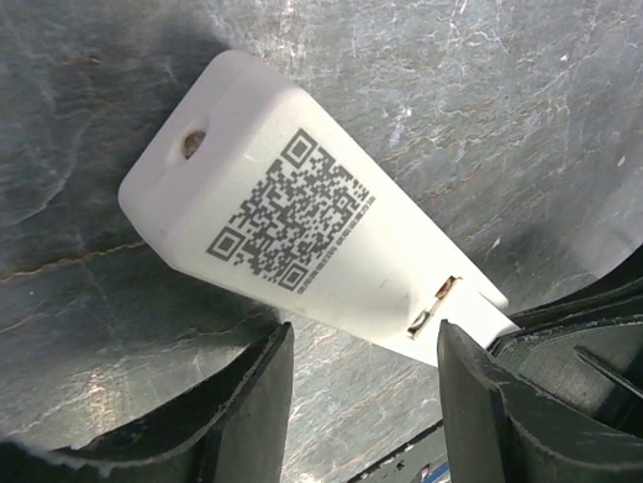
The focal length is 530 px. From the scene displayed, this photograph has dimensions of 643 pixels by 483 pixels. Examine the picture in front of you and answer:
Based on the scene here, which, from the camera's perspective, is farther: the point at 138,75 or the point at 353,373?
the point at 353,373

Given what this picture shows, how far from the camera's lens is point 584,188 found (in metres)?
0.240

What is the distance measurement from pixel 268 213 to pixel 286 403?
0.060m

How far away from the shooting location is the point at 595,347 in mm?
193

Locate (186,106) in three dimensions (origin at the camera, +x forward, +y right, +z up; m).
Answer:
(0.091, -0.022, 0.022)

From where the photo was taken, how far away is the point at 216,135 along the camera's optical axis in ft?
0.274

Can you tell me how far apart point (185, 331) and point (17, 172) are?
0.054 meters

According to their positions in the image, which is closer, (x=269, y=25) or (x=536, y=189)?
(x=269, y=25)

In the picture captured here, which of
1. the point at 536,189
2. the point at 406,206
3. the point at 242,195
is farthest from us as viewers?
the point at 536,189

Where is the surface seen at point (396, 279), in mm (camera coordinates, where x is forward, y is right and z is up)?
(129, 19, -9)

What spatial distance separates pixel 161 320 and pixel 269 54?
0.200 ft

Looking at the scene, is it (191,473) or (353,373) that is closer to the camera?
(191,473)

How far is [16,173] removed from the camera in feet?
0.281

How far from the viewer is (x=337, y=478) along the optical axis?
0.775 feet

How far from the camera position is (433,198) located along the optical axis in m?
0.163

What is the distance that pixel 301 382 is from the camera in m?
0.172

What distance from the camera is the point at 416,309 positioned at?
0.479ft

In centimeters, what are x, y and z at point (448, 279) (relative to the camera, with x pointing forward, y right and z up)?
(15.1, 3.7, -1.1)

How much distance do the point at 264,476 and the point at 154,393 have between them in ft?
0.136

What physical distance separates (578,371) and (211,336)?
5.54 inches

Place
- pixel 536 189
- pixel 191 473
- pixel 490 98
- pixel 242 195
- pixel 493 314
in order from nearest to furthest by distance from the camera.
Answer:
pixel 191 473 → pixel 242 195 → pixel 490 98 → pixel 493 314 → pixel 536 189

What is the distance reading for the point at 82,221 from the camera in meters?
0.097

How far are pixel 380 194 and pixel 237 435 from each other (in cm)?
5.3
